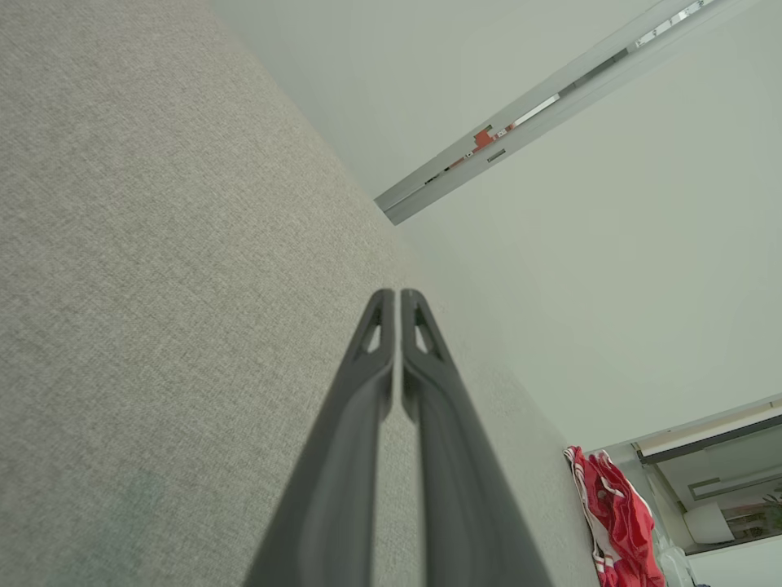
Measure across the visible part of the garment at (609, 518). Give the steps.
Real size: about 7.8 cm
Endpoints: (588, 524), (648, 508)
Apparent size = sqrt((648 - 588)^2 + (524 - 508)^2) = 62 px
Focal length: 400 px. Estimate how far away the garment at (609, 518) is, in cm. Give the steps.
Depth = focal length * real size / apparent size = 400 * 7.8 / 62 = 50.3 cm
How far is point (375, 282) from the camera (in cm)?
35.4
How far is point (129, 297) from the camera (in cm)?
17.7
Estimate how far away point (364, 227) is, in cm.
39.2
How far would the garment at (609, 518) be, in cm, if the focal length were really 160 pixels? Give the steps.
Depth = focal length * real size / apparent size = 160 * 7.8 / 62 = 20.1 cm
